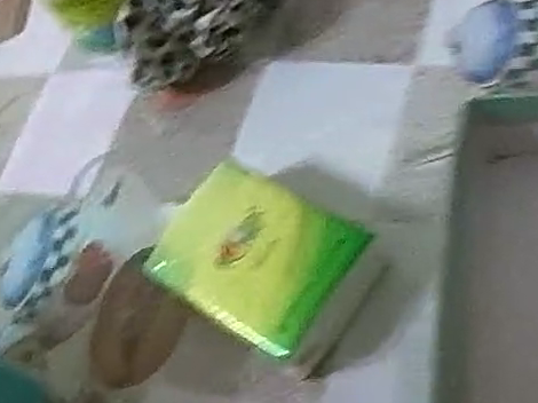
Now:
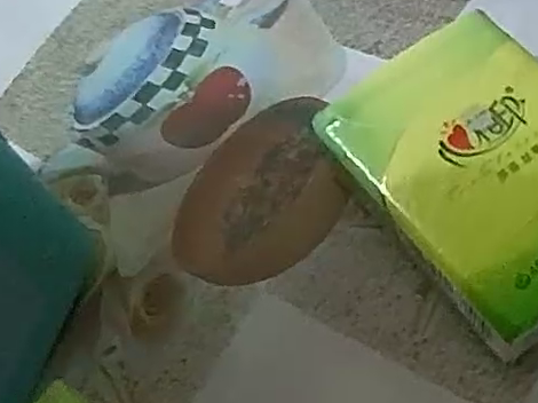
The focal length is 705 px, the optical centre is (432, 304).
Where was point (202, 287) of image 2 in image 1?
[116, 393]
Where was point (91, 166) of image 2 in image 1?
[26, 336]
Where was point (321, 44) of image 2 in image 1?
[149, 205]
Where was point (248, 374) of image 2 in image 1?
out of view
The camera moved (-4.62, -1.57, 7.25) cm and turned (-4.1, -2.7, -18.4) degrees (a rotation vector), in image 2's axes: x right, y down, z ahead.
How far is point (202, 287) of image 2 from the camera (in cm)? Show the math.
Match in image 1: (116, 393)
Lens distortion: too large to triangulate
Depth: about 15.5 cm
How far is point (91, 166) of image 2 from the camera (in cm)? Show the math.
Match in image 1: (26, 336)
Lens distortion: too large to triangulate
Depth: about 17.1 cm
